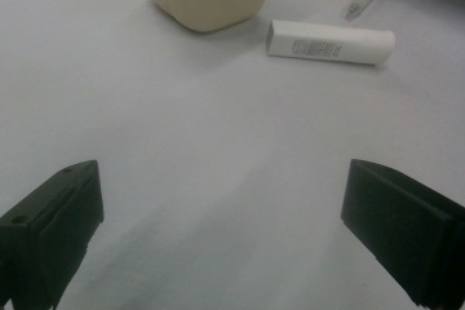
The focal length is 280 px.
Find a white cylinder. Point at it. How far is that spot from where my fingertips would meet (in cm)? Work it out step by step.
Where the fingertips would meet: pixel (219, 173), depth ≈ 11.4 cm
White cylinder: pixel (300, 40), depth ≈ 20.2 cm
Ahead = object depth - fingertip depth = 20.2 - 11.4 = 8.8 cm
Right of the fingertips ≈ 6.6 cm
Down from the fingertips ≈ -9.1 cm
Straight-line distance = √(ahead² + right² + down²) = √(8.8² + 6.6² + (-9.1)²) = 14.3 cm
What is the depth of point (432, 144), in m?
0.177
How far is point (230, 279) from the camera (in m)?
0.122
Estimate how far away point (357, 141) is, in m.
0.173
